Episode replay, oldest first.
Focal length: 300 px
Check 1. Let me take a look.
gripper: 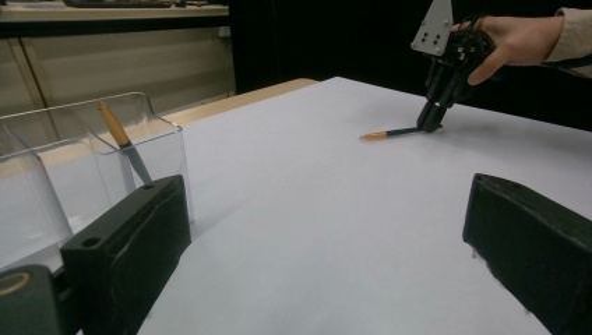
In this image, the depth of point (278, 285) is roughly 21.1 cm.
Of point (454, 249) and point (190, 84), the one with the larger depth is point (190, 84).
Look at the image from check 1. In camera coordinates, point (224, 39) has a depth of 181.8 cm.
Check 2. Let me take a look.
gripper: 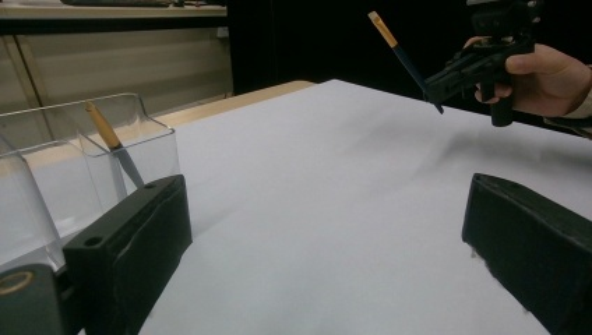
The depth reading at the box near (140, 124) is 23.6 cm.
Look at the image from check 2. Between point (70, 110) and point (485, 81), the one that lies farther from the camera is point (485, 81).
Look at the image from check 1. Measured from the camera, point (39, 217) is 16.4 cm away.
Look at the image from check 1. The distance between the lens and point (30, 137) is 19.2 cm.
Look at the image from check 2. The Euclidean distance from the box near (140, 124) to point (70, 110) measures 4.5 cm.
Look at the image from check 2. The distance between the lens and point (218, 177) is 32.5 cm.
